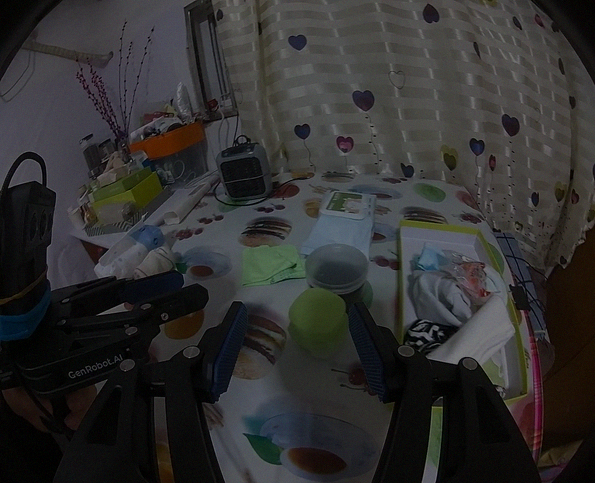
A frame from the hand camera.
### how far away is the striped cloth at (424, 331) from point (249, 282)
The distance is about 23.3 cm.

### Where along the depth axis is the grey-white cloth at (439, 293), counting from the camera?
About 19.1 cm from the camera.

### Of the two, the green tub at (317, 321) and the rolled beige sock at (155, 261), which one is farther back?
The rolled beige sock is farther.

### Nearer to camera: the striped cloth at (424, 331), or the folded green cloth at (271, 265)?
I'd say the striped cloth.

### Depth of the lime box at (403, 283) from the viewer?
Roughly 24.3 cm.

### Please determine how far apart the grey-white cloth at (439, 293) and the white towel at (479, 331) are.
Around 5.9 cm.

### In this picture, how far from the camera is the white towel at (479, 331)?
Approximately 14.2 cm.

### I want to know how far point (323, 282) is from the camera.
The camera is 22.8 cm from point (323, 282).

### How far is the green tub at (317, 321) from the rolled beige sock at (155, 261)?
My estimate is 29.0 cm.

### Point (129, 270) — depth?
Somewhere near 31.1 cm.

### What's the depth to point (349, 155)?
Approximately 60.0 cm.

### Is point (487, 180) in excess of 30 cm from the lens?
Yep.

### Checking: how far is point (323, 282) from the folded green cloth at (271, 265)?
~12.5 cm

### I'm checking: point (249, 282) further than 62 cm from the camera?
Nope.

